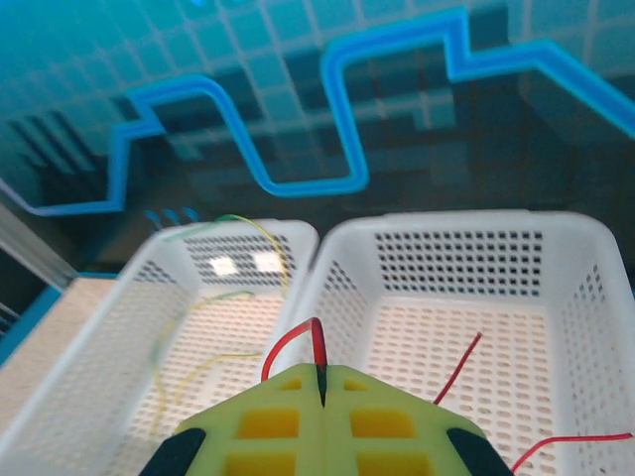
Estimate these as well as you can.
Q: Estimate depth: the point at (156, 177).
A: Roughly 493 millimetres from the viewpoint.
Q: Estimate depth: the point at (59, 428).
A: Roughly 408 millimetres from the viewpoint.
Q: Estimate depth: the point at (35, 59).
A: Roughly 409 millimetres from the viewpoint.
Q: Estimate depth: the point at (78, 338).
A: Roughly 447 millimetres from the viewpoint.
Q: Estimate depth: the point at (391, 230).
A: Roughly 419 millimetres from the viewpoint.
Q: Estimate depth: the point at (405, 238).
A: Roughly 418 millimetres from the viewpoint.
